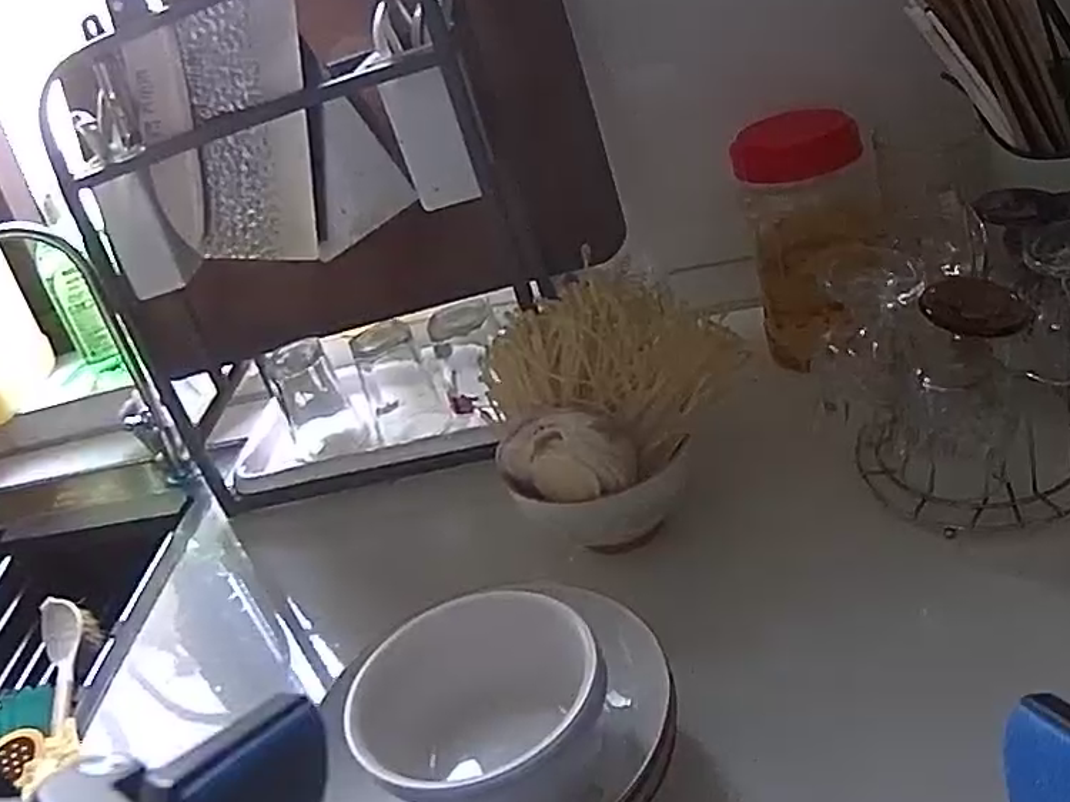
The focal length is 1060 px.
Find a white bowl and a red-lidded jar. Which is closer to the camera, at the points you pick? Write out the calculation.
White bowl: pixel (472, 712), depth ≈ 52.3 cm
Red-lidded jar: pixel (805, 164), depth ≈ 69.2 cm
Depths: 52.3 < 69.2
Closer: white bowl
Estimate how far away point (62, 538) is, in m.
0.84
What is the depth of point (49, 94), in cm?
61.5
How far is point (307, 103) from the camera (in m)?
0.61
